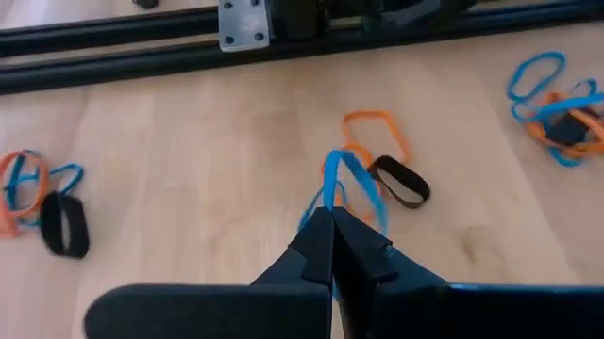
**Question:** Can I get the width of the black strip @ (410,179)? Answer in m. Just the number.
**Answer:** 0.027

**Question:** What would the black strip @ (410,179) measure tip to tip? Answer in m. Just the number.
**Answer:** 0.052

